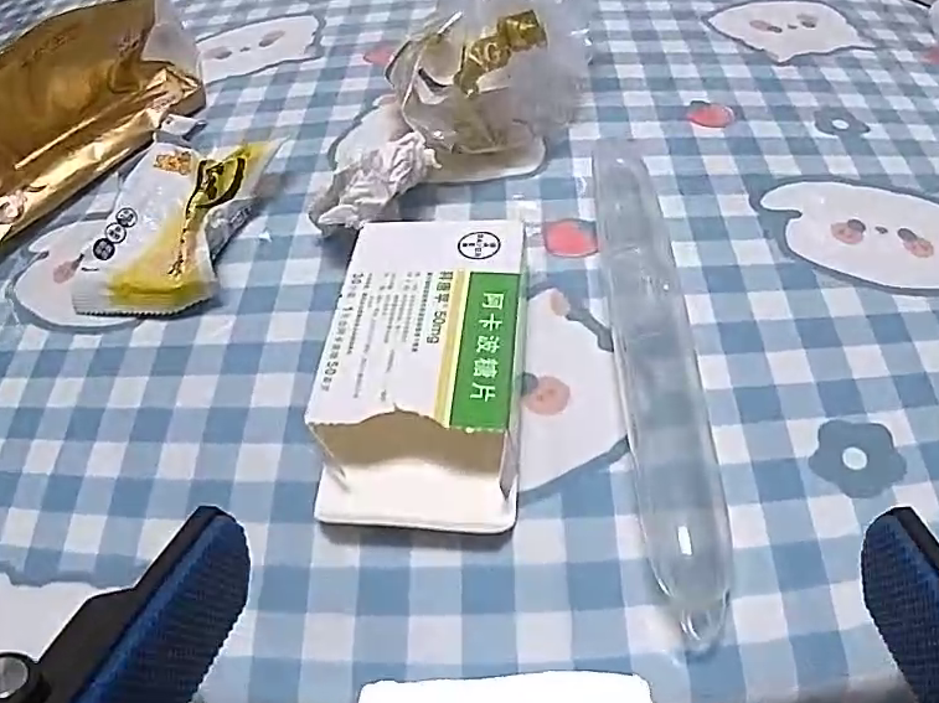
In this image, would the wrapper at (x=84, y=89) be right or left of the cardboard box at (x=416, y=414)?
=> Left.
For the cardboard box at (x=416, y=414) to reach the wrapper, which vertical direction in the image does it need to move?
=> Up.
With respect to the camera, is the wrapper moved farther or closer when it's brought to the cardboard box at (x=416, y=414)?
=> Closer.
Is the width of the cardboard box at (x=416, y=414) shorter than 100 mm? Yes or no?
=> Yes.
